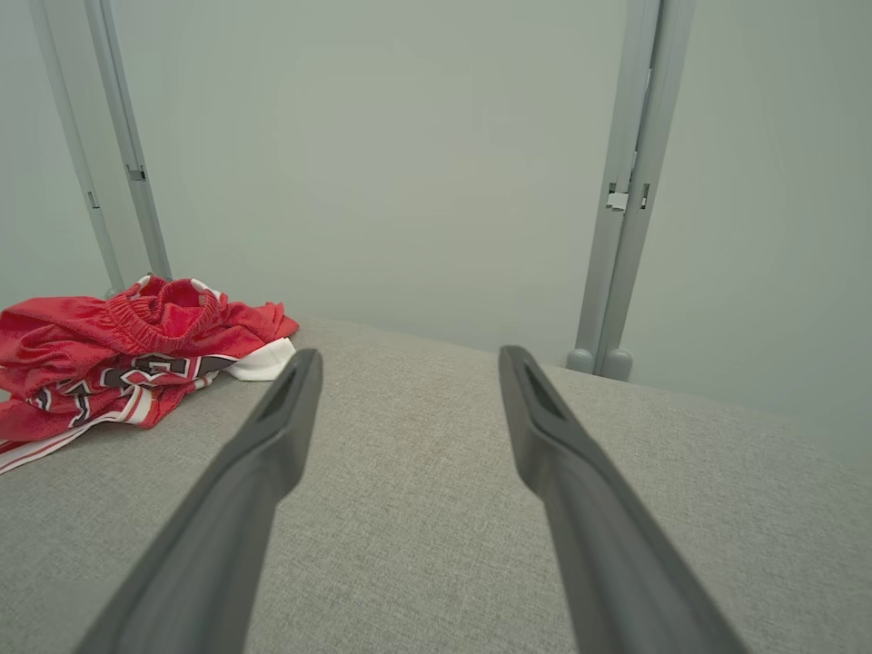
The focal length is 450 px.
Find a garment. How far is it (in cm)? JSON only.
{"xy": [84, 362], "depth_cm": 32.1}
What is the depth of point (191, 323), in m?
0.375
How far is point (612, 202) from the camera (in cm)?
61.8
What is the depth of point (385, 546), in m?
0.250
